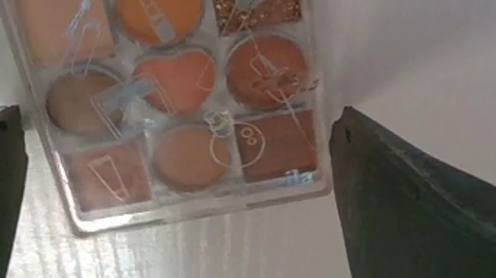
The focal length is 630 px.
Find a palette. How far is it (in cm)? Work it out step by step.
Location: (160, 31)
Endpoints: (30, 98), (315, 47)
Apparent size = sqrt((315 - 30)**2 + (98 - 47)**2) = 290 px
True size ~ 6.7 cm
Distance from the camera = focal length * true size / apparent size = 630 * 6.7 / 290 = 14.6 cm
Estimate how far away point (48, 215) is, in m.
0.164
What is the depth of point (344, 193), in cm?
13.6
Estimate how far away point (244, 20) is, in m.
0.138
